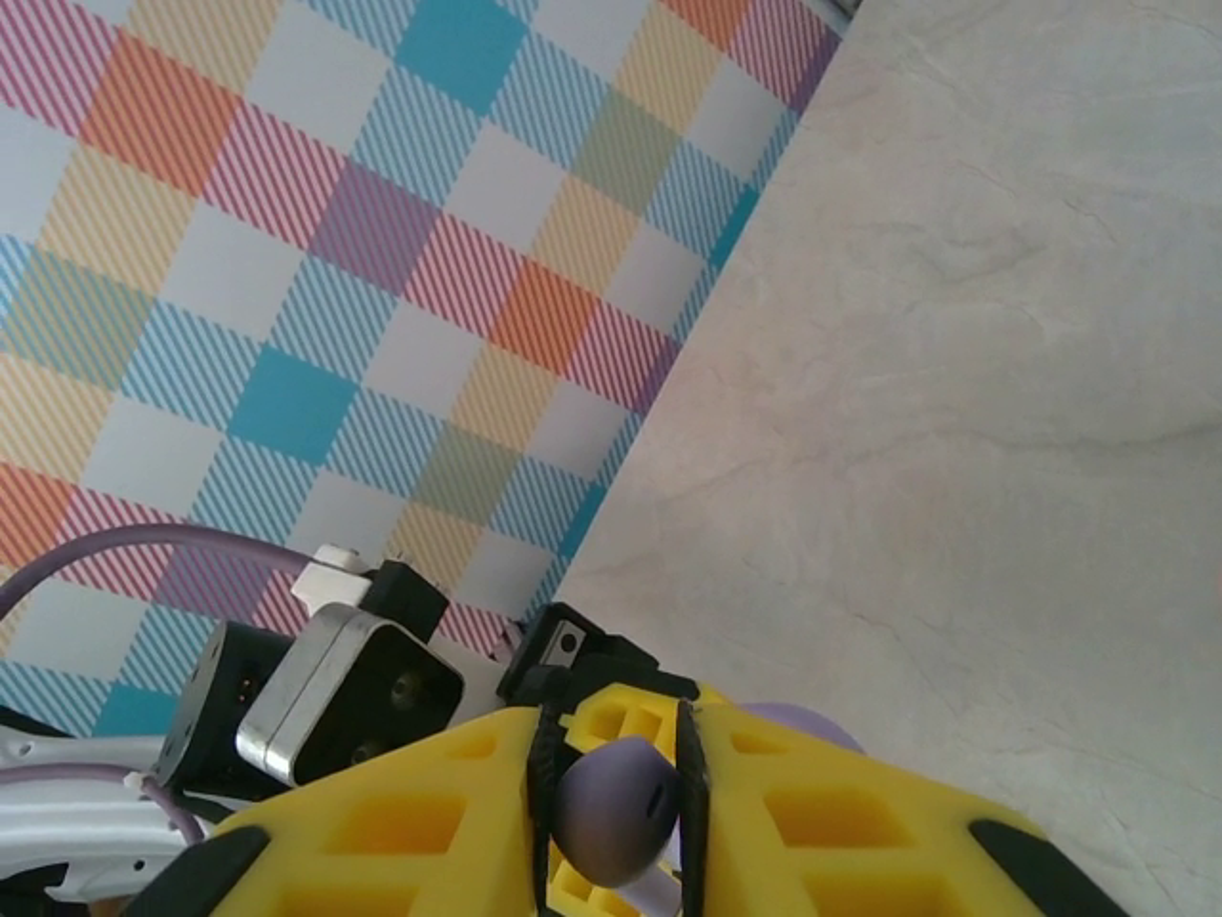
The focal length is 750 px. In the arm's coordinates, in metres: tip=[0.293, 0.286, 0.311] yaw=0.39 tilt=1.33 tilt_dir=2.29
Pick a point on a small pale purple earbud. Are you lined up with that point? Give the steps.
Small pale purple earbud: at (617, 797)
Spot straight below the gripper: (614, 744)
Gap right in the picture ~ 0.004 m
Gap up in the picture ~ -0.007 m
Picture right, in the arm's axes = (cos(yaw), sin(yaw)) = (cos(0.39), sin(0.39)) = (0.925, 0.380)
Picture up, in the arm's axes = (-sin(yaw), cos(yaw)) = (-0.380, 0.925)
Move = gap right * picture right + gap up * picture up = 0.004 * (0.925, 0.380) + (-0.007) * (-0.380, 0.925) = (0.006, -0.005) m
New position = tip + move = (0.293, 0.286) + (0.006, -0.005) = (0.299, 0.281) m
Length of the move = sqrt(0.006**2 + (-0.005)**2) = 0.008 m
Lined up (within 0.02 m)? 0.008 < 0.02, so yes
